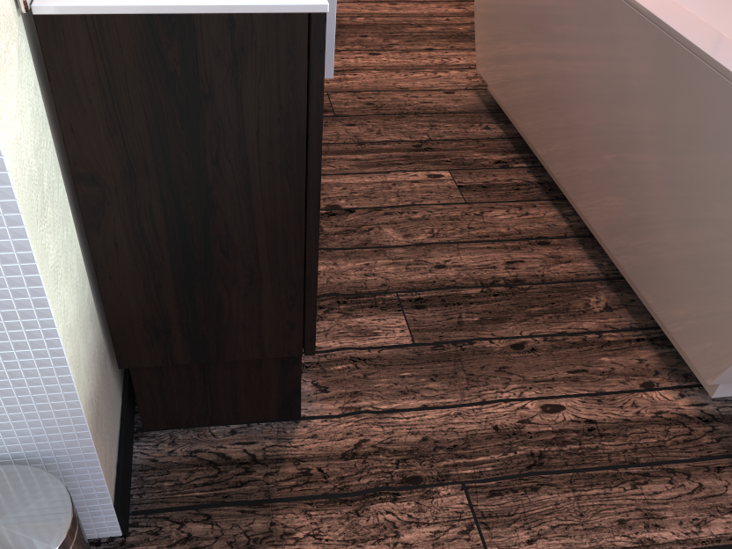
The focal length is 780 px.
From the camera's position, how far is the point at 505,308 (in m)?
1.96

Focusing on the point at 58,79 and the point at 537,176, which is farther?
the point at 537,176

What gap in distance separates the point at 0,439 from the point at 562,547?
98cm

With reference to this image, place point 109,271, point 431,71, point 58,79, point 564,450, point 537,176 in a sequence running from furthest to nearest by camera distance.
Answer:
1. point 431,71
2. point 537,176
3. point 564,450
4. point 109,271
5. point 58,79

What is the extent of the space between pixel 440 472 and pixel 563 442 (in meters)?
0.28

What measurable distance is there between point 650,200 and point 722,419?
19.9 inches

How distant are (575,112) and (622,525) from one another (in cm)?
113

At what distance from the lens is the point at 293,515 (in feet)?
4.70

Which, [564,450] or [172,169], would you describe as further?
[564,450]

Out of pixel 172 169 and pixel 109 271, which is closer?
pixel 172 169

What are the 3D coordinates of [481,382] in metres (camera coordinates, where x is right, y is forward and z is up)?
(0.26, 1.74, -0.24)

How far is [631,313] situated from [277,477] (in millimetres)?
1010

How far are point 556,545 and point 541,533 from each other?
34 mm

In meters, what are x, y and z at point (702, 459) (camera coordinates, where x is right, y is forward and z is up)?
(0.69, 1.60, -0.38)

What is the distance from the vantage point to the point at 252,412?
1582 millimetres

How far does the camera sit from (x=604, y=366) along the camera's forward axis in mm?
1810

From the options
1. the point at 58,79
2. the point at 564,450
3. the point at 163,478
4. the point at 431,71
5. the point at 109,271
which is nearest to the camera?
the point at 58,79

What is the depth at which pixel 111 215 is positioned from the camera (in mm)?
1181

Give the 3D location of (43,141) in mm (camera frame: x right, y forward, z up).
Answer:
(-423, 1024, 175)

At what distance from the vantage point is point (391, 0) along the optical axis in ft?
12.8

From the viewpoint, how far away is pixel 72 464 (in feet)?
3.95

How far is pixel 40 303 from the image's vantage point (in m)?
0.96

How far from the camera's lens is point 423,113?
2.87m
